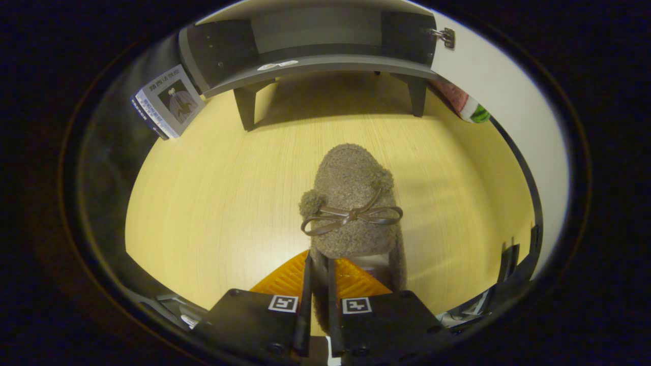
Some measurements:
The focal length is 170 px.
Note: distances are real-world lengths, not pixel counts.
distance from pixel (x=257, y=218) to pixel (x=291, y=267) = 10 cm
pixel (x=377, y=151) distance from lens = 23 cm
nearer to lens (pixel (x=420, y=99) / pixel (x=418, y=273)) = pixel (x=418, y=273)
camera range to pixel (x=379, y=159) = 23 cm
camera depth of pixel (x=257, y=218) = 20 cm
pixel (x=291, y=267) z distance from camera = 12 cm
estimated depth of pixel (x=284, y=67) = 15 cm
